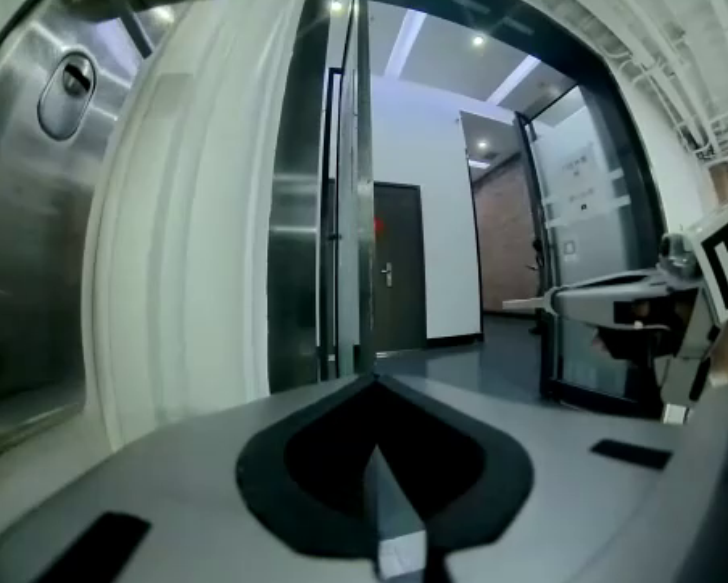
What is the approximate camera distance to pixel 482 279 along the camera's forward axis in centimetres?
340.9

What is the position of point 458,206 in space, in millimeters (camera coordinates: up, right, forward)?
(1188, 1354, 3187)

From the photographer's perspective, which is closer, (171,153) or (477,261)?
(171,153)

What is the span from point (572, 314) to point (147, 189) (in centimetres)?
31.0

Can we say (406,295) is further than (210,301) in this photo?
Yes

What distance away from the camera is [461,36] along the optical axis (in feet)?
6.527

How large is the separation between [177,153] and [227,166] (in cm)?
4.7

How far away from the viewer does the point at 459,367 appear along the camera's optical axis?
2.327 m

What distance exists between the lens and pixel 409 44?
2.242 metres

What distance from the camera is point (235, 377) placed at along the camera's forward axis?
170mm

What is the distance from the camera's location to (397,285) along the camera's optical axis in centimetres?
313.8

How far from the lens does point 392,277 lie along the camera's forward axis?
3.122 metres

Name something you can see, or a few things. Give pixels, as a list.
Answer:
- oval keyhole [70, 97]

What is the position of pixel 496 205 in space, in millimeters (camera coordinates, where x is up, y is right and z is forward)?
(1316, 2107, 3370)

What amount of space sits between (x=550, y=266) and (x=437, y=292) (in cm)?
183.2

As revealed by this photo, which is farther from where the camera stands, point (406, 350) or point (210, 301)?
point (406, 350)

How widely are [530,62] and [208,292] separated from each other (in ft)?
14.723

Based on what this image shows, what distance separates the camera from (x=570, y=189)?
3.883 ft
